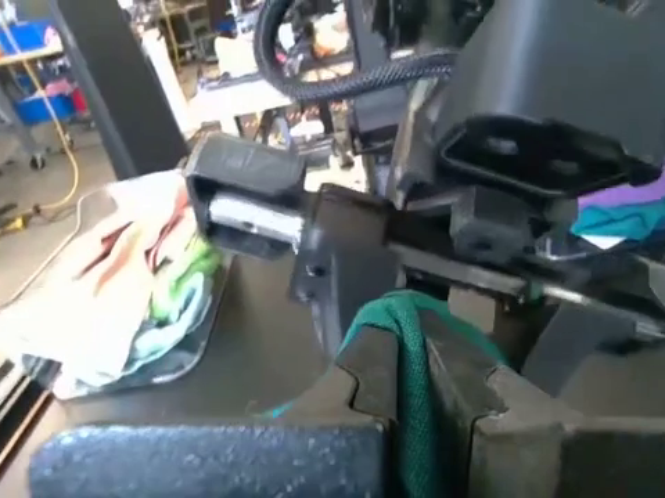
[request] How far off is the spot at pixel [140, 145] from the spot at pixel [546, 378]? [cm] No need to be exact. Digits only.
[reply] 352
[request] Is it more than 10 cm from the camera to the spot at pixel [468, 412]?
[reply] No.
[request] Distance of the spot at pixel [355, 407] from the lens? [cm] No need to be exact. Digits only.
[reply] 6
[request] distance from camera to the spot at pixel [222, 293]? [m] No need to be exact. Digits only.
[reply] 0.51
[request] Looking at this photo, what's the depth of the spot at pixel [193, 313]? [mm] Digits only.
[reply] 442
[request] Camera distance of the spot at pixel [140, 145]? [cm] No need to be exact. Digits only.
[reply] 328
